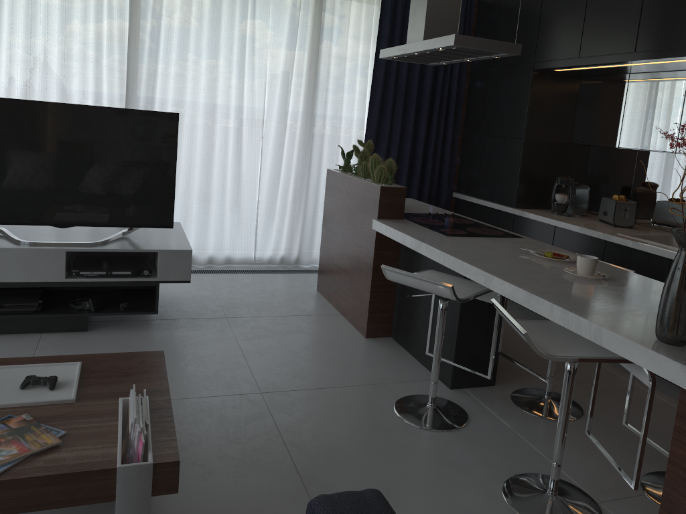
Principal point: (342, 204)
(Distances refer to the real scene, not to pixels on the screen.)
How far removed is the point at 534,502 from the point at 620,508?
34cm

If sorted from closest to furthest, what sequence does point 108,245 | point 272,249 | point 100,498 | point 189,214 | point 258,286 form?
point 100,498, point 108,245, point 258,286, point 189,214, point 272,249

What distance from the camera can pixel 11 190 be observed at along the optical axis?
3288 millimetres

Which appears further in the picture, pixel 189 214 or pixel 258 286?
pixel 189 214

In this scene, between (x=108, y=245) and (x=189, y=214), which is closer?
(x=108, y=245)

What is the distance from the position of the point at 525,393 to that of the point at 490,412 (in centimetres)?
33

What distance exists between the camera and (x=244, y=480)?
2160mm

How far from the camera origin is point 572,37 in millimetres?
4245

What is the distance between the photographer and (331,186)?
4423 mm

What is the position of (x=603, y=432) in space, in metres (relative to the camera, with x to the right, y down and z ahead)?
(1.21, 1.07, 2.76)

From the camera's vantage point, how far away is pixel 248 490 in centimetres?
210

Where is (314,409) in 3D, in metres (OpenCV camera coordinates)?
(-0.13, 0.95, 2.73)

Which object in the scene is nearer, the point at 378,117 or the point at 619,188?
the point at 619,188

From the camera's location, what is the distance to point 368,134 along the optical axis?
17.5ft

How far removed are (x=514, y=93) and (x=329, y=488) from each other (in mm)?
3632

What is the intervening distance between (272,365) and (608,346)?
73.1 inches

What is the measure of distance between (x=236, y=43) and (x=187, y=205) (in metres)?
1.41

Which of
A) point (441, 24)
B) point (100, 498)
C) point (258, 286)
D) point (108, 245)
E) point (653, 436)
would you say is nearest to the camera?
point (100, 498)

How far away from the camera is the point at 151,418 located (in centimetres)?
187

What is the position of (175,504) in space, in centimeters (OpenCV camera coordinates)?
(-56, 101, 199)

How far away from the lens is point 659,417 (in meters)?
2.98

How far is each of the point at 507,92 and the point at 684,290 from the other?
6.82 feet

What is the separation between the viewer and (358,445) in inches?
96.9
